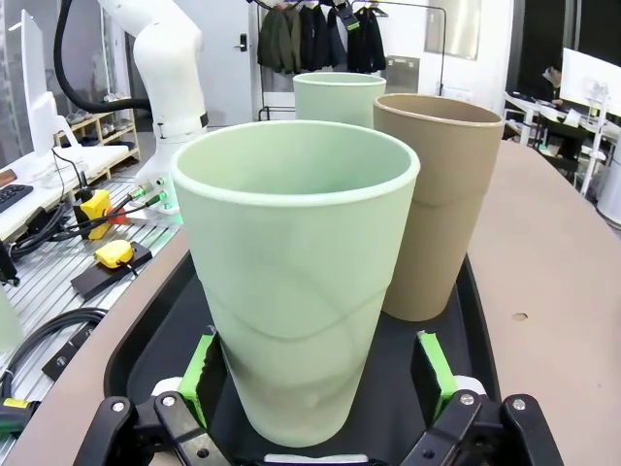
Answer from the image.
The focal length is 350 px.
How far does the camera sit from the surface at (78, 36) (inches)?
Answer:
86.7 inches
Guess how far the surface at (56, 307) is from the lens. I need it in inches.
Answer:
18.5 inches
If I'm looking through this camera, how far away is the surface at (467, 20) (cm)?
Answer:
298.6 centimeters
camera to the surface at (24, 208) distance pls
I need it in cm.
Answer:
62.9 centimeters
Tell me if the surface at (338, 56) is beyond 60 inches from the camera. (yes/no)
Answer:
Yes
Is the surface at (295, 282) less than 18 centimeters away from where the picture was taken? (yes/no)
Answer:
Yes
